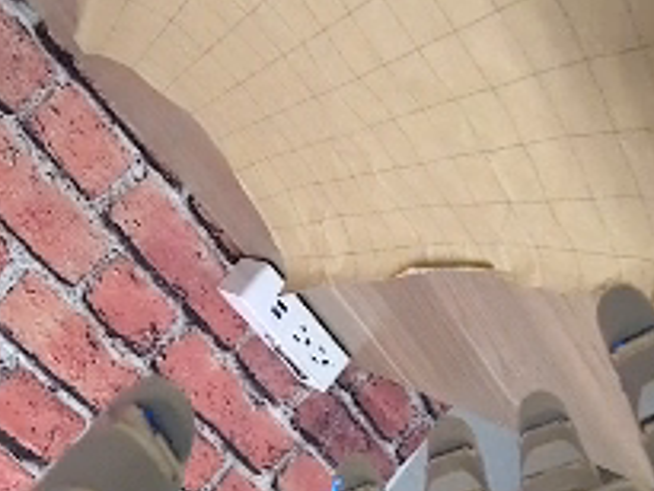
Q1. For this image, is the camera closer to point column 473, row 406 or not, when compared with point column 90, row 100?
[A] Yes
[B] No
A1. A

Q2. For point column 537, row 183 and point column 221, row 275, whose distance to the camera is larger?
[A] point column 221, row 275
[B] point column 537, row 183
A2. A

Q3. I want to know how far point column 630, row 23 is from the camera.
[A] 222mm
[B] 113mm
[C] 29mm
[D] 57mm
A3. A

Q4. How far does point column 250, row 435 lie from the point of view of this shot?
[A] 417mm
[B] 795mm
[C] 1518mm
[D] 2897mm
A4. B

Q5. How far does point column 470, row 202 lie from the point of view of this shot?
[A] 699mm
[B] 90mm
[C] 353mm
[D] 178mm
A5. C

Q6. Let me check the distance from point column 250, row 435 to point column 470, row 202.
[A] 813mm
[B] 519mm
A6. B

